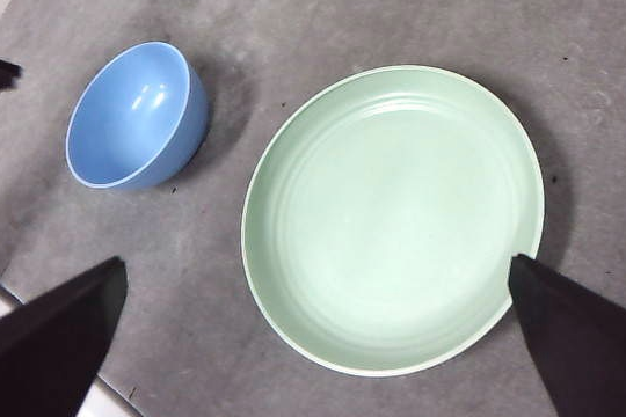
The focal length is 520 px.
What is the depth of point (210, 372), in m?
0.366
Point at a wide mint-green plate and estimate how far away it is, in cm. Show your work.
Position in the image: (394, 195)
Edge pixels: (319, 362), (462, 76)
Size in the image = sqrt((462 - 319)^2 + (362 - 76)^2) = 320 px
Real size: about 19.7 cm
Distance = focal length * real size / size in the image = 520 * 19.7 / 320 = 32.0 cm
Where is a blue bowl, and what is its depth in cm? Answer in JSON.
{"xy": [139, 118], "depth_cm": 49.9}
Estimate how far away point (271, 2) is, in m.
0.492
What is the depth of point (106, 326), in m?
0.112
